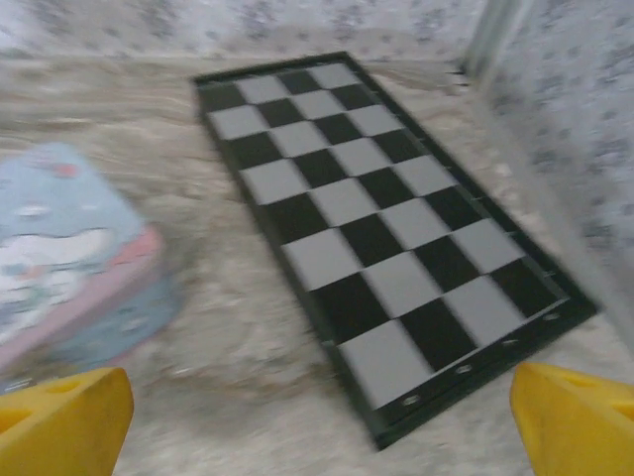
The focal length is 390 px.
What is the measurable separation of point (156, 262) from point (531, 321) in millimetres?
238

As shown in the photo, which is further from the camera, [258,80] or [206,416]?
[258,80]

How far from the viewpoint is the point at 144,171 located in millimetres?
346

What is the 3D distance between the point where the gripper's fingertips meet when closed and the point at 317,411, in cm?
16.3

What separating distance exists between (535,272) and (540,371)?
0.22 meters

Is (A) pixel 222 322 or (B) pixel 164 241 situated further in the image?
(B) pixel 164 241

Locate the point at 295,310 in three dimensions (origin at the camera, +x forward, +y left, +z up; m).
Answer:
(0.282, 0.017, -0.053)

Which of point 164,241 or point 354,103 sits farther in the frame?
point 354,103

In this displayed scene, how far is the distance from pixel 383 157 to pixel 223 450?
0.25m

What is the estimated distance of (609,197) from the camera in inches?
14.67

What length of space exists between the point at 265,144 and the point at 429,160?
5.65 inches

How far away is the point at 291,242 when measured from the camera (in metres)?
0.27

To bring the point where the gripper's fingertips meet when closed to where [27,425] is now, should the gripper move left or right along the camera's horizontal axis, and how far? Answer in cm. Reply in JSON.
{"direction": "left", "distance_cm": 5.1}

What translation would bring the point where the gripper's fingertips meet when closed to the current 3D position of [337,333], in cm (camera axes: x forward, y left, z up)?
(14.1, -1.0, -2.3)

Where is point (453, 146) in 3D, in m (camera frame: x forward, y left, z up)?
(0.400, -0.139, 0.094)

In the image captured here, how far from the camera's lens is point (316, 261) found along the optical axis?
265mm

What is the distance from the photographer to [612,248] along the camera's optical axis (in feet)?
1.20

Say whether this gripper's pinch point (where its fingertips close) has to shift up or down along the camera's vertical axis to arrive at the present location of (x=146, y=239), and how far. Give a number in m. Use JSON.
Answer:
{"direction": "up", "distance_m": 0.035}

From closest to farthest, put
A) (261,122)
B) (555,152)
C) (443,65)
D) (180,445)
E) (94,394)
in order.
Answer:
(94,394) → (180,445) → (261,122) → (555,152) → (443,65)

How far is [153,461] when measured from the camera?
0.22m

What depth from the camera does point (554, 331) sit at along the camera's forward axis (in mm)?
251

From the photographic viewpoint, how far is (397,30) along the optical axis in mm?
467

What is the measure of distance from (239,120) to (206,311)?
16.8cm

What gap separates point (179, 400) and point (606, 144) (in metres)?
0.44

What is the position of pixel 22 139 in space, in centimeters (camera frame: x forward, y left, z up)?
(35.2, 27.3, 9.0)

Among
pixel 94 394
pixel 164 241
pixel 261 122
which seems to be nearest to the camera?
pixel 94 394

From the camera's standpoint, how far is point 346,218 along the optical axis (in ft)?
0.95
